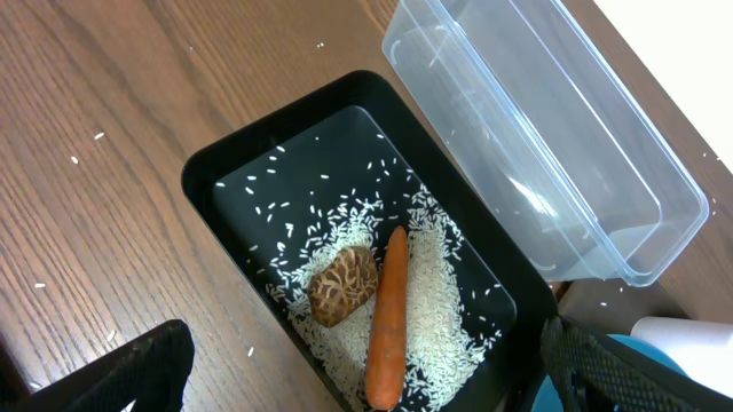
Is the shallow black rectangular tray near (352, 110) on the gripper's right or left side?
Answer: left
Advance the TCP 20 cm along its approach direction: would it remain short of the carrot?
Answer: No
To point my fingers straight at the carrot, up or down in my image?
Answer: down
